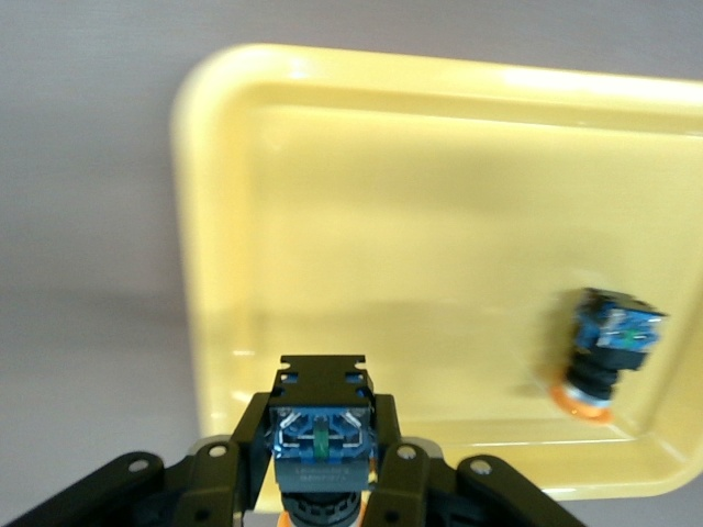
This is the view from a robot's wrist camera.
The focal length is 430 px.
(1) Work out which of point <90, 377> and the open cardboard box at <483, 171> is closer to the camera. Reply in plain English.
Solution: No open cardboard box in view, so I can't say.
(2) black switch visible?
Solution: yes
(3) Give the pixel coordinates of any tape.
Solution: I can't tell, because I don't see any tape.
